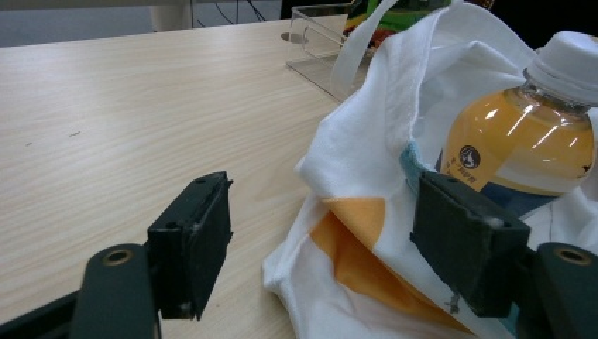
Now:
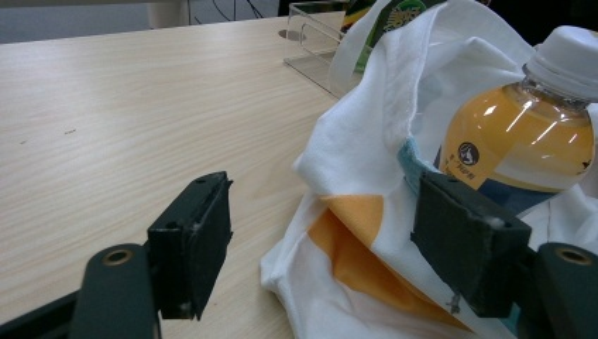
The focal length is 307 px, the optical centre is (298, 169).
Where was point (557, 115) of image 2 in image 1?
[558, 119]
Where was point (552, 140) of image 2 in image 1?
[552, 144]
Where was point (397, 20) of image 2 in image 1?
[399, 23]
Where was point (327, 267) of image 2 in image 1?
[329, 269]
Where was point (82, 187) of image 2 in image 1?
[87, 188]
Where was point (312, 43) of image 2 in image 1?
[314, 46]
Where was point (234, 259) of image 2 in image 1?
[237, 260]
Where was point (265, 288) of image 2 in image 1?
[268, 290]
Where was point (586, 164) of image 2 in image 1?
[586, 168]
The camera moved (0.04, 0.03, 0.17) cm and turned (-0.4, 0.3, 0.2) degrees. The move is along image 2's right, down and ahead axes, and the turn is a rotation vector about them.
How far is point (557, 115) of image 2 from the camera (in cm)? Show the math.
In image 1: (558, 119)
Lens distortion: small
With the camera's turn undone = (558, 119) rotated by (0.4, -0.3, -0.2) degrees = (555, 116)
Shift in x = 555 − 557 = -2 px, too small to triangulate
Depth by eye ≈ 12.5 cm
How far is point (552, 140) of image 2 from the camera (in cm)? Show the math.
In image 1: (552, 144)
Lens distortion: small
With the camera's turn undone = (552, 144) rotated by (0.4, -0.3, -0.2) degrees = (549, 141)
Shift in x = 549 − 552 = -3 px, too small to triangulate
Depth by eye ≈ 12.6 cm
